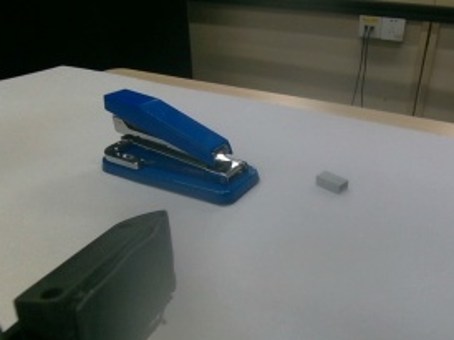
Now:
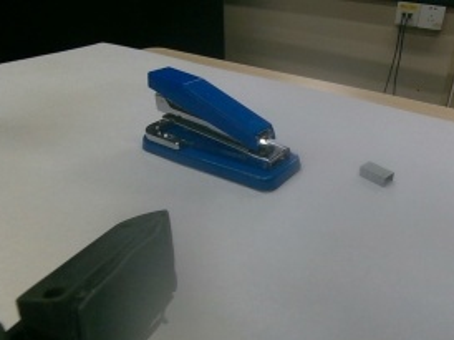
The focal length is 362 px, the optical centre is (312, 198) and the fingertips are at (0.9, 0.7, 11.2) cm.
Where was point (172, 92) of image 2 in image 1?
[129, 113]
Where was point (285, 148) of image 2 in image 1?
[242, 162]
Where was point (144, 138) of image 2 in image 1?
[104, 160]
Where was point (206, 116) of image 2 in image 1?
[163, 136]
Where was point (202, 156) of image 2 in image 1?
[162, 175]
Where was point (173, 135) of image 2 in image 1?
[132, 155]
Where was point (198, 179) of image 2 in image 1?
[158, 197]
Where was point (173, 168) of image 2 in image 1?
[133, 187]
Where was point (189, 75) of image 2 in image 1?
[146, 96]
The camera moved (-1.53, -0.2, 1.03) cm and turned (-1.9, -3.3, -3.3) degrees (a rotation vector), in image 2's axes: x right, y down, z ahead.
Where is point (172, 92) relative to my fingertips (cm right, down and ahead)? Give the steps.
In image 1: (129, 113)
Lens distortion: small
With the camera's turn undone = (129, 113) rotated by (1.9, 3.3, 3.3) degrees = (158, 93)
Parallax in x = 158 - 172 = -14 px
Pixels from centre = 158 - 312 = -154 px
Depth = (focal length * move right - pixels from centre * move ahead) / parallax = (362 * (-1.53) - (-154) * 1.03) / (-14) = (-553.86 - (-158.62)) / (-14) = -395.24 / (-14) = 28.2 cm
Right of the camera = (x - centre x) * depth / focal length = (172 - 312) * 28.2 / 362 = -10.9 cm
Down from the camera = (y - centre y) * depth / focal length = (92 - 198) * 28.2 / 362 = -8.3 cm
From the fingertips = (right, down, depth) - fingertips = (-10.9, -8.3, 28.2) - (0.9, 0.7, 11.2) = (-11.8, -9.0, 17.0) cm
Is that point where the fingertips would close? no
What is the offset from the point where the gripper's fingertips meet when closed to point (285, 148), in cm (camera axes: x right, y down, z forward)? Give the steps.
In image 1: (242, 162)
Lens distortion: small
With the camera's turn undone = (242, 162) rotated by (1.9, 3.3, 3.3) degrees = (266, 147)
Parallax in x = 266 - 285 = -19 px
Pixels from centre = 266 - 312 = -46 px
Depth = (focal length * move right - pixels from centre * move ahead) / parallax = (362 * (-1.53) - (-46) * 1.03) / (-19) = (-553.86 - (-47.38)) / (-19) = -506.48 / (-19) = 26.7 cm
Right of the camera = (x - centre x) * depth / focal length = (285 - 312) * 26.7 / 362 = -2.0 cm
Down from the camera = (y - centre y) * depth / focal length = (148 - 198) * 26.7 / 362 = -3.7 cm
From the fingertips = (right, down, depth) - fingertips = (-2.0, -3.7, 26.7) - (0.9, 0.7, 11.2) = (-2.9, -4.4, 15.5) cm
Is that point where the fingertips would close? no
